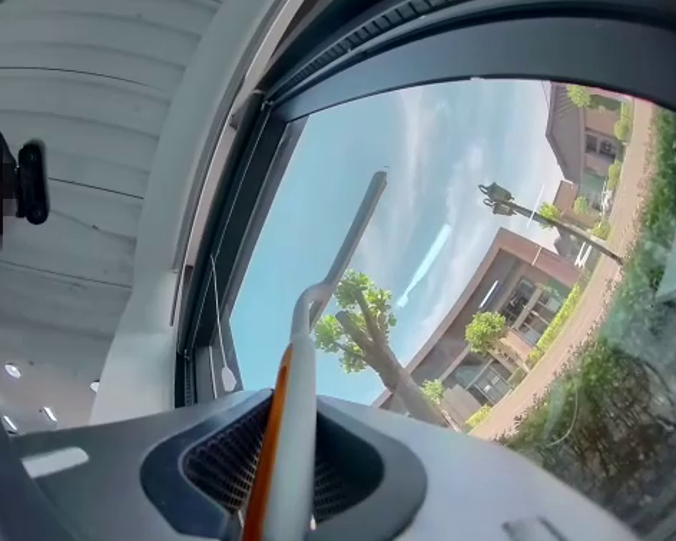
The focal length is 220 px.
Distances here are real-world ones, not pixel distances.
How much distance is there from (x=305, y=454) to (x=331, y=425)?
15mm

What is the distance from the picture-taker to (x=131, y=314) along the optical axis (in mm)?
617

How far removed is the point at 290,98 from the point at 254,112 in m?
0.125

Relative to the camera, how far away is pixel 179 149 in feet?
2.924

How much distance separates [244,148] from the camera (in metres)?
0.431

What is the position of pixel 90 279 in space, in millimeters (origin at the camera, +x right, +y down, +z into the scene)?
(-1795, 30, 960)

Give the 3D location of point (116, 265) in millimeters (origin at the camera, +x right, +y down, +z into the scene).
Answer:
(-1565, -70, 1057)

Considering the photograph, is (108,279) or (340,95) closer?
(340,95)

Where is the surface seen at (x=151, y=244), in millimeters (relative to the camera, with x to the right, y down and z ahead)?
(-1130, -188, 1021)

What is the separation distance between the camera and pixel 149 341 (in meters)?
0.576

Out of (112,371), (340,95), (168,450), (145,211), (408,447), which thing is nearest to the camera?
(168,450)

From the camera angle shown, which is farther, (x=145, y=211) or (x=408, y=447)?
(x=145, y=211)

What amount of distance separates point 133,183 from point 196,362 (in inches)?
49.90

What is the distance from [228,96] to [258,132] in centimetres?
78.7

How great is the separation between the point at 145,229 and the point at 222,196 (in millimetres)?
1047

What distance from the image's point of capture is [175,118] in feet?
2.740

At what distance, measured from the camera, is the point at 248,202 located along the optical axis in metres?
0.496

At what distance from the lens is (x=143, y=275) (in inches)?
33.57

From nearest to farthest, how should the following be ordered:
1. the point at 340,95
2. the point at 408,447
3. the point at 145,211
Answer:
1. the point at 408,447
2. the point at 340,95
3. the point at 145,211

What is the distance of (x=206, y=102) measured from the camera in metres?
0.834

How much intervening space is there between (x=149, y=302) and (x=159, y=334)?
21.4 cm

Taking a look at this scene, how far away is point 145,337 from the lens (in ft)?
1.898
